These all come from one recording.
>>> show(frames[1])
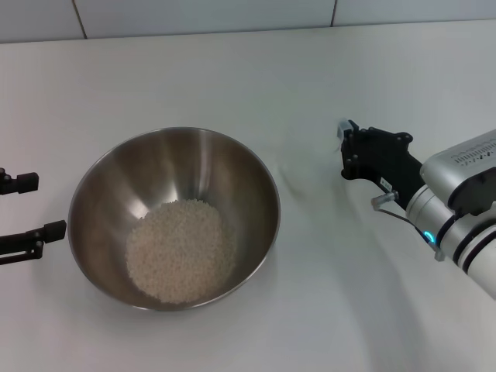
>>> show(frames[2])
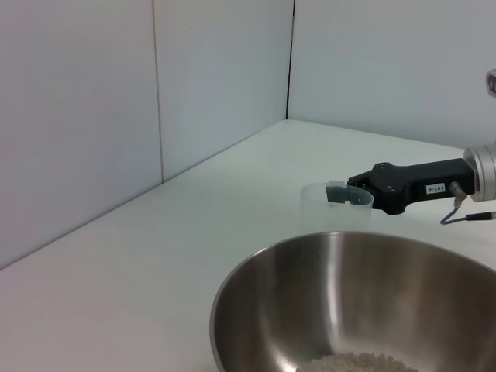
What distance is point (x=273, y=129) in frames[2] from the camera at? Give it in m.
Around 0.931 m

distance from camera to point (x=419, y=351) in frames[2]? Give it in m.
Around 0.373 m

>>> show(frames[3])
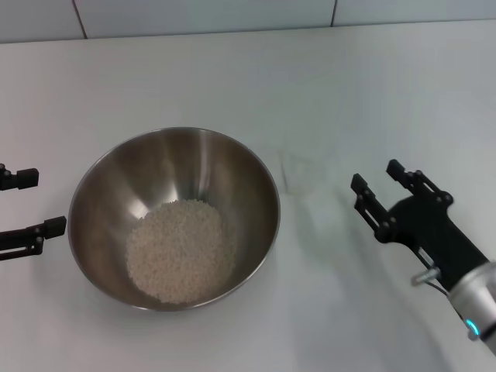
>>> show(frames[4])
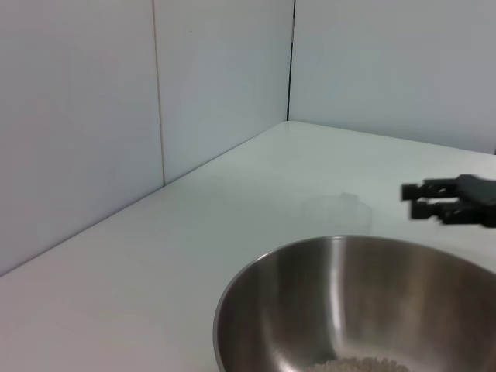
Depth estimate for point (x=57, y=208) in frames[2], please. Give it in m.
Around 0.531 m

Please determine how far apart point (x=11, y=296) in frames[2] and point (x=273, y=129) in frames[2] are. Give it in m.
Around 0.596 m

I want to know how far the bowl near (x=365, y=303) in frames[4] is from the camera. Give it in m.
Around 0.399 m

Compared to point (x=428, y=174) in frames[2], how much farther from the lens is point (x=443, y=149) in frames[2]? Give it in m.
Around 0.346 m

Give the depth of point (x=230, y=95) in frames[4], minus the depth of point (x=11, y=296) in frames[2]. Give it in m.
0.325 m

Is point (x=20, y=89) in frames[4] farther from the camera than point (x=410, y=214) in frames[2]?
No

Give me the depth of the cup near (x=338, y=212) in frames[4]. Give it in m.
Around 0.620 m

